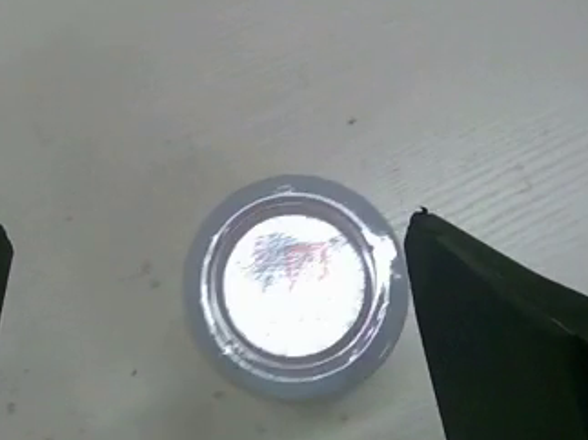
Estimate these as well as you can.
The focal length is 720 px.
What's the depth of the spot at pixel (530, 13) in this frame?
It's roughly 12.3 in from the lens.
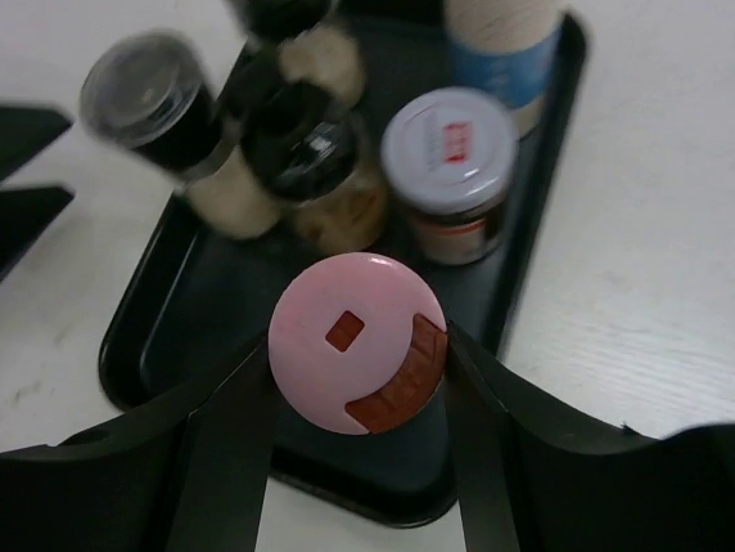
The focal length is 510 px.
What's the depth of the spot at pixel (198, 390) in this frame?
It's roughly 3.8 in from the lens.
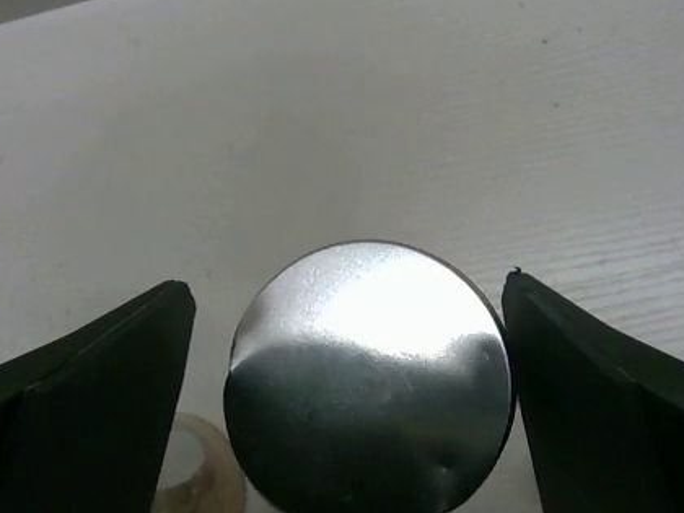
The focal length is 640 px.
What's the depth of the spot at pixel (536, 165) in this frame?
It's roughly 10.9 in from the lens.
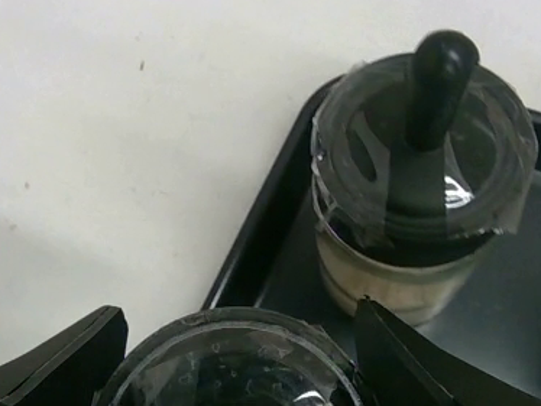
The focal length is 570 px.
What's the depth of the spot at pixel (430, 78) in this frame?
It's roughly 5.2 in from the lens.
